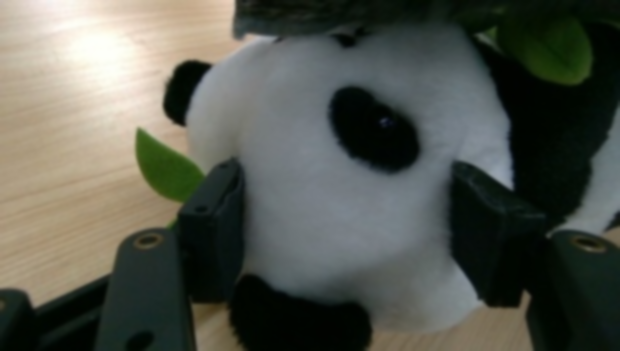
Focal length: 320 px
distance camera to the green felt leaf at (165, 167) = 11.4 centimetres
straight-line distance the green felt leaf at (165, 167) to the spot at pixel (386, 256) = 8.3 centimetres
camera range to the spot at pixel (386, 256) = 10.0 centimetres
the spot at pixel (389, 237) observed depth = 10.0 centimetres
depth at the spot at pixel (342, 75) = 10.6 centimetres
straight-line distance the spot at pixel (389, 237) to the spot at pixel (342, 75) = 5.5 centimetres
